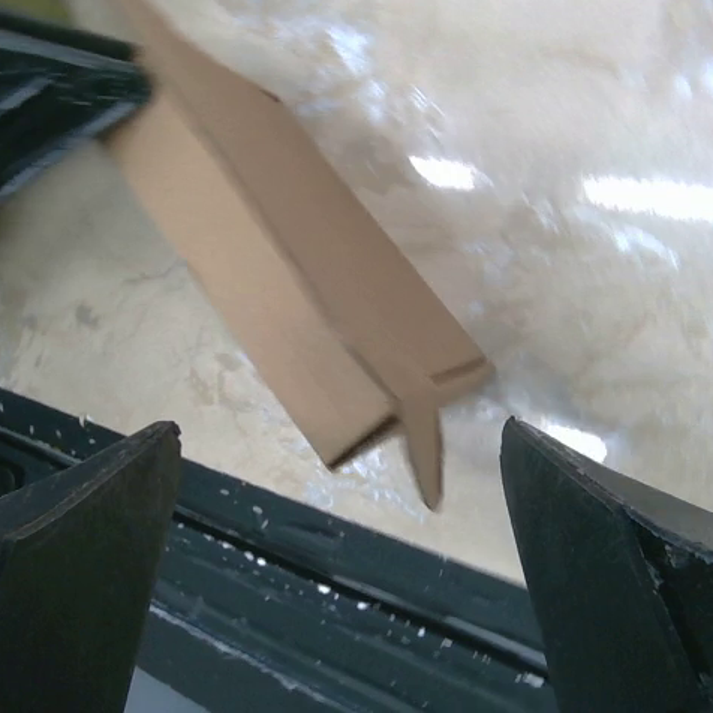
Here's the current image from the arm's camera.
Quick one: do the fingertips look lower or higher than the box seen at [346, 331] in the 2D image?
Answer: Lower.
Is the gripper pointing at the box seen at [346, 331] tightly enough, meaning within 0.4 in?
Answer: No.
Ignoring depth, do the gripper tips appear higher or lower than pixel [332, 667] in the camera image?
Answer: Higher.
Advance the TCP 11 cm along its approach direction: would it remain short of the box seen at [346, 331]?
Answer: No.
